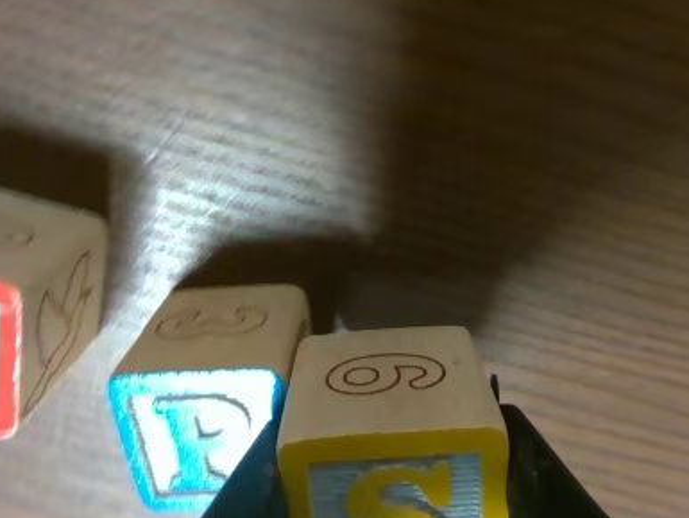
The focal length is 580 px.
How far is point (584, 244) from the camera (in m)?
0.115
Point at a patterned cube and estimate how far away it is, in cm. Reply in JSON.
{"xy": [199, 379], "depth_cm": 9.2}
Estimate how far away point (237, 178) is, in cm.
11.0
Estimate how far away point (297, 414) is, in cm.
8.0
